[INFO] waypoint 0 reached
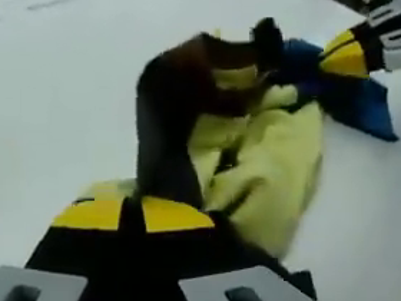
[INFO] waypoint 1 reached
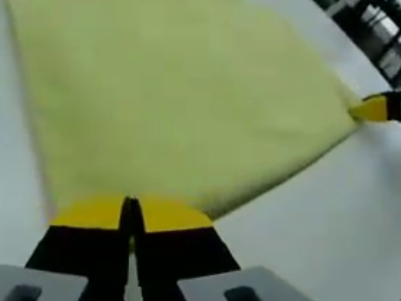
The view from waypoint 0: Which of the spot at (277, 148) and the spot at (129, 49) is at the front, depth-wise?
the spot at (277, 148)
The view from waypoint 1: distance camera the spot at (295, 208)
20.3 cm
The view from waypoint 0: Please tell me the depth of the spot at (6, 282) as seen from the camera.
5.6 cm
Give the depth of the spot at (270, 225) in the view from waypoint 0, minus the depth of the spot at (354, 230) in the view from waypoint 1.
-4.8 cm
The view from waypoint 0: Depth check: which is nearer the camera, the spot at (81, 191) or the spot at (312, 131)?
the spot at (81, 191)
